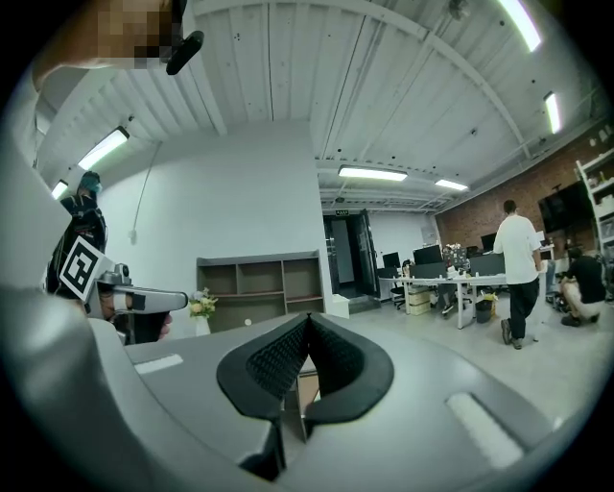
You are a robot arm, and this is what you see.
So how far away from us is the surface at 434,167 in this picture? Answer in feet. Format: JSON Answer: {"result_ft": 7.4}
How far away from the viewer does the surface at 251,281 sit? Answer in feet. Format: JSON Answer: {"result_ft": 3.3}
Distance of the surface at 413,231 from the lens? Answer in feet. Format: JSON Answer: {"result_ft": 13.4}
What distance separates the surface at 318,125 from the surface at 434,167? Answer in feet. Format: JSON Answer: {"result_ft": 8.5}
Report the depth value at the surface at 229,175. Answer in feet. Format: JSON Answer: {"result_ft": 3.8}
